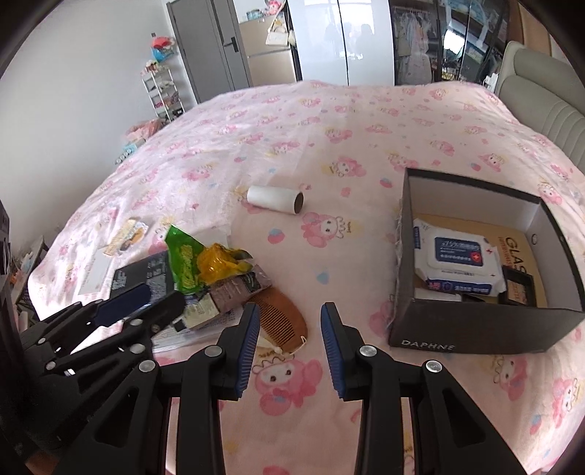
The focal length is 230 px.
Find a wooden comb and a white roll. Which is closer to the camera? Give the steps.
Wooden comb: pixel (283, 323), depth ≈ 26.9 cm
White roll: pixel (274, 199), depth ≈ 39.0 cm
Depths: 26.9 < 39.0
Answer: wooden comb
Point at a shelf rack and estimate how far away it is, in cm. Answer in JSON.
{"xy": [165, 91], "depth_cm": 174.0}
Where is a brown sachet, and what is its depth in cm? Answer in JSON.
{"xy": [238, 288], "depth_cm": 28.4}
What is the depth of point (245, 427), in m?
0.19
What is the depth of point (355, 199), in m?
0.40
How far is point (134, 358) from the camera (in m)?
0.07
